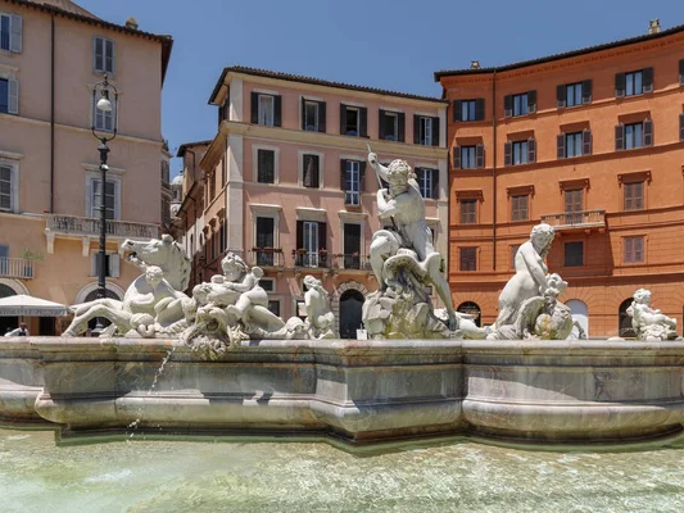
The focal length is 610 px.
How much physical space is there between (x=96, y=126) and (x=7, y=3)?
20.2 ft

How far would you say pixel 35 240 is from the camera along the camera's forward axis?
2630cm

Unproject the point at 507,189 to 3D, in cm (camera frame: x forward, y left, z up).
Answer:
(3374, -923, 376)

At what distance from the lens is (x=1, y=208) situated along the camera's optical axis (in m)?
25.8

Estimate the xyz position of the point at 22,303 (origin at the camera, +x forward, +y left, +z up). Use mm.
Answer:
(18135, 9567, -1402)

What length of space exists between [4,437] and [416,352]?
4138 millimetres

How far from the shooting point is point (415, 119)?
33902mm

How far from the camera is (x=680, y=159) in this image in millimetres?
29607

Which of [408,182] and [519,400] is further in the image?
[408,182]

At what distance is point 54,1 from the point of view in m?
30.6

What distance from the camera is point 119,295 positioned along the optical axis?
89.6 feet

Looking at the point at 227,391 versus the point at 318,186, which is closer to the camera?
the point at 227,391

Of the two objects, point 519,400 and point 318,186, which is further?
point 318,186

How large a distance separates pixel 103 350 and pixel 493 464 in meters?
3.64

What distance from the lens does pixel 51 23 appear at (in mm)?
27748

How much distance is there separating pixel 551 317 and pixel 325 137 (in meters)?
27.0

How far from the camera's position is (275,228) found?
31.0 m

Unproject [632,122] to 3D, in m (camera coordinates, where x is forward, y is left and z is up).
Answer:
(31.03, -14.87, 6.88)

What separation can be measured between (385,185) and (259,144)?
286 inches

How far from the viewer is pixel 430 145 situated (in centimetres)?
3431

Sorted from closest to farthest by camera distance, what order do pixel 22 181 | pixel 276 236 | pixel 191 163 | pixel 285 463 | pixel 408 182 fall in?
pixel 285 463
pixel 408 182
pixel 22 181
pixel 276 236
pixel 191 163

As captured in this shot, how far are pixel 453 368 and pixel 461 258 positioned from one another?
95.4 ft

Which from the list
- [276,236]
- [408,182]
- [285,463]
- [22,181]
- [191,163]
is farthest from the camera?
[191,163]
